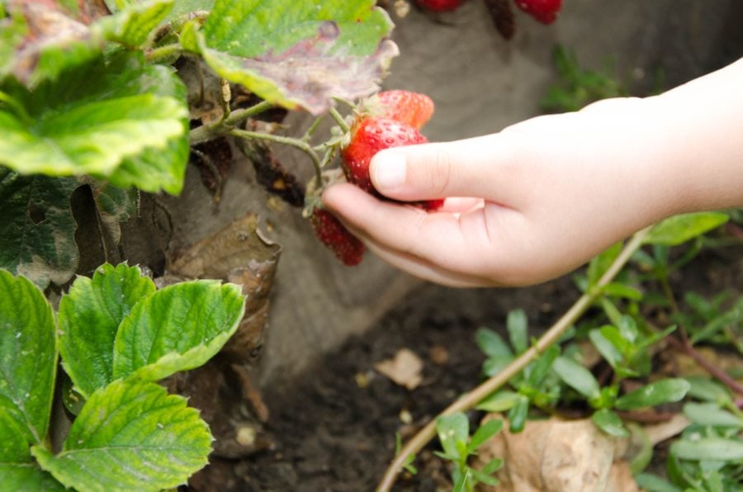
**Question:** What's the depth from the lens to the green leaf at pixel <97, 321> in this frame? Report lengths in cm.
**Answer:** Roughly 30 cm.

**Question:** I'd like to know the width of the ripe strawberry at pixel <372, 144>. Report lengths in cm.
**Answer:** It measures about 2 cm.

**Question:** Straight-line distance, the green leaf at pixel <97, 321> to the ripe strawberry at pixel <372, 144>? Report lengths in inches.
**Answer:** ~4 in

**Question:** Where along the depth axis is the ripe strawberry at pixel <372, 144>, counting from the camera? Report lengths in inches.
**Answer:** Estimated at 13 in.

